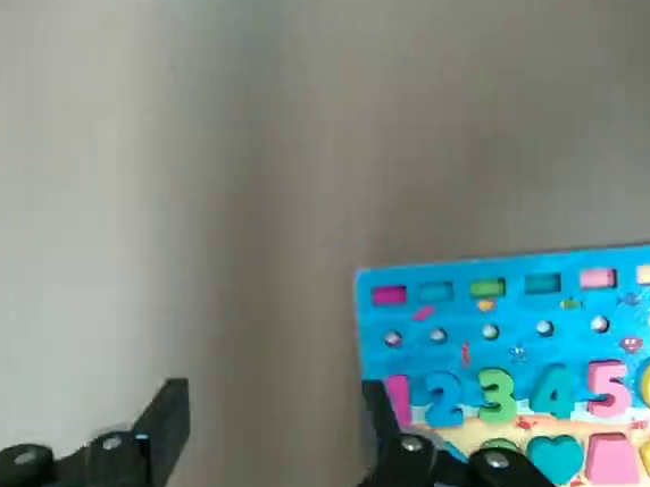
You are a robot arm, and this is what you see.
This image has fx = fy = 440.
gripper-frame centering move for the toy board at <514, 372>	right: 163 millimeters, then down: 58 millimeters
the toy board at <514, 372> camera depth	322 millimeters
